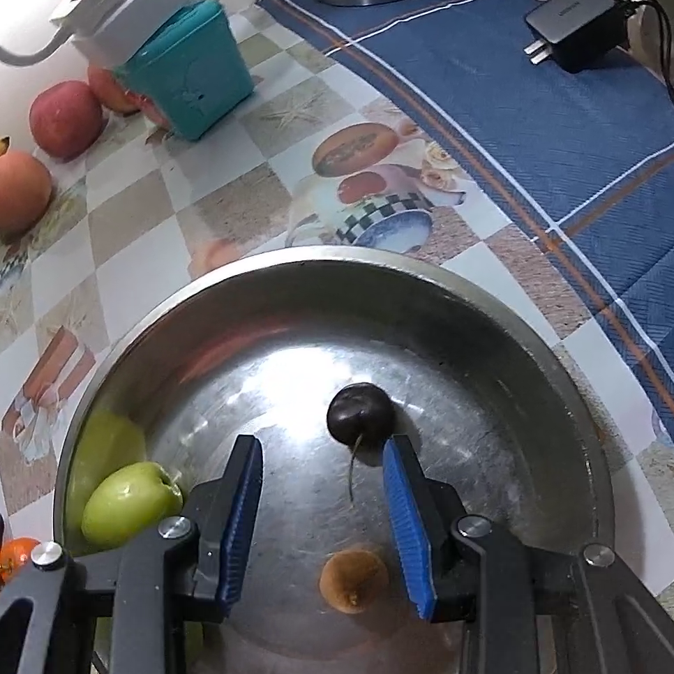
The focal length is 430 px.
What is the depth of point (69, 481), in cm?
17.2
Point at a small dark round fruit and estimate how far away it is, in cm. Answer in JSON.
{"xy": [361, 411], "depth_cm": 15.9}
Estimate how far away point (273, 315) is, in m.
0.194
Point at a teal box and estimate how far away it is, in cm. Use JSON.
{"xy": [190, 68], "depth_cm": 23.1}
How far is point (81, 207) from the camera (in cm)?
29.1
